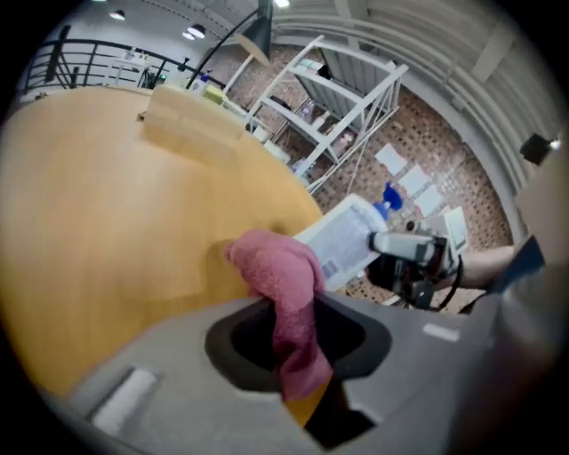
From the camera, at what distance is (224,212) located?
0.19 metres

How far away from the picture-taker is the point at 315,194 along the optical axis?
1.59 meters

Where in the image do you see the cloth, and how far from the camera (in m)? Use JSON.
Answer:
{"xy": [283, 289], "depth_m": 0.093}

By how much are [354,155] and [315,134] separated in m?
0.66

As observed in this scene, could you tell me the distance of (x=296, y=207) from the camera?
1.273ft

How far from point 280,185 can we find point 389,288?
38.9 centimetres

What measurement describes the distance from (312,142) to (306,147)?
0.350 feet

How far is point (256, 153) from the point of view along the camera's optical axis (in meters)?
0.48

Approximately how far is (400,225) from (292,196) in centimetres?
137.3

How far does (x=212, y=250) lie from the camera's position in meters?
0.14

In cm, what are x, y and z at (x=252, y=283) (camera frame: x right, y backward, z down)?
(-3.1, -10.0, 4.6)

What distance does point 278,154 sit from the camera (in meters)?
1.18

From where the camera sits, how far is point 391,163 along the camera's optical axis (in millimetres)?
1121

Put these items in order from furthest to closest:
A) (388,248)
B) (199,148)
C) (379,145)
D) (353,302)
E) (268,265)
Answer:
1. (379,145)
2. (199,148)
3. (388,248)
4. (268,265)
5. (353,302)

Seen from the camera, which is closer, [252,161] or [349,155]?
[252,161]

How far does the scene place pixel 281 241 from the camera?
0.380 ft

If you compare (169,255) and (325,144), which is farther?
(325,144)

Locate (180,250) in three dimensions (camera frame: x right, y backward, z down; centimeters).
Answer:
(-11.2, -11.3, 2.5)

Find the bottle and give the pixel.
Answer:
[344, 240]
